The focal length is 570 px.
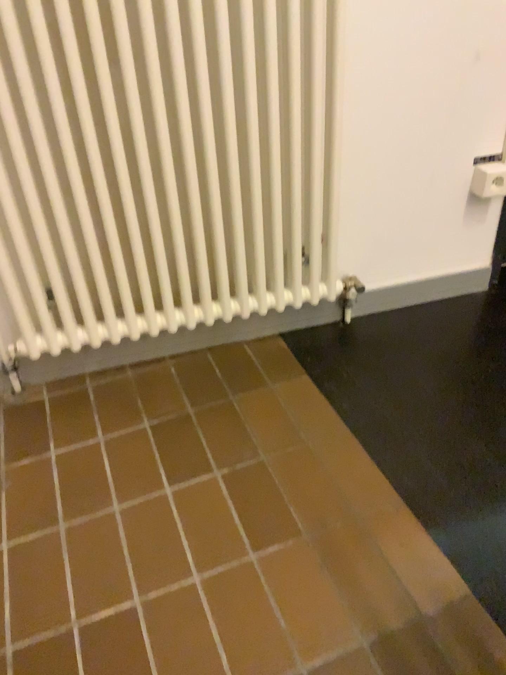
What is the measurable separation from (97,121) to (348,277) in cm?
74

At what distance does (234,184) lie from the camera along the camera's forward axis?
3.94ft

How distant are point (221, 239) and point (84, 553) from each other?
2.31ft

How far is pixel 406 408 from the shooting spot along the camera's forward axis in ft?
4.25

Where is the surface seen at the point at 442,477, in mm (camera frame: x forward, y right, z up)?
(1106, 374, -288)

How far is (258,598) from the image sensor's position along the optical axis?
3.04 ft

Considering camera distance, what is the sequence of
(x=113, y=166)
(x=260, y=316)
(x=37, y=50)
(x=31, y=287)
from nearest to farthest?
(x=37, y=50), (x=113, y=166), (x=31, y=287), (x=260, y=316)

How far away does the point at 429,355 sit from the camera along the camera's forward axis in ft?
4.72

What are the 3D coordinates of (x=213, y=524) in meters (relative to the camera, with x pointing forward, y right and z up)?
(1.06, -0.07, -0.37)

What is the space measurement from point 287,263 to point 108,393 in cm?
55

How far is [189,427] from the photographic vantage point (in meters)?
1.26

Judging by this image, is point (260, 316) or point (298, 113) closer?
point (298, 113)

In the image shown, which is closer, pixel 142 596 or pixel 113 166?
pixel 142 596

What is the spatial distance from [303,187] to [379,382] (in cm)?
49

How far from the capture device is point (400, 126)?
1.34m

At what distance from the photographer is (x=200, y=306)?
1379mm

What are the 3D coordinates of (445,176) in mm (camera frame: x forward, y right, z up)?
(1442, 494, 392)

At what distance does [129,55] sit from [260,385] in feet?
2.47

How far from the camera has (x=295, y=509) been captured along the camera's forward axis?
1084 mm

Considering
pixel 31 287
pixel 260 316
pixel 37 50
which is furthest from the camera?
pixel 260 316

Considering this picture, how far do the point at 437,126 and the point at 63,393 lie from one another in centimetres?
112

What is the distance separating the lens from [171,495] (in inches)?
43.7

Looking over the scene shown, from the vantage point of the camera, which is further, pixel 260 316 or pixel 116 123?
pixel 260 316
